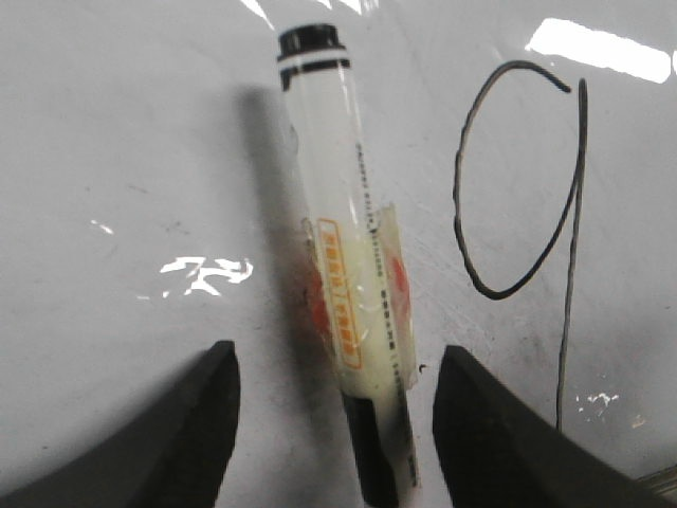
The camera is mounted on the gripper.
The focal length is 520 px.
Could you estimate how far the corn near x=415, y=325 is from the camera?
Not in view
Checking: how far is the marker near x=339, y=234 from my camera right now?
0.111 m
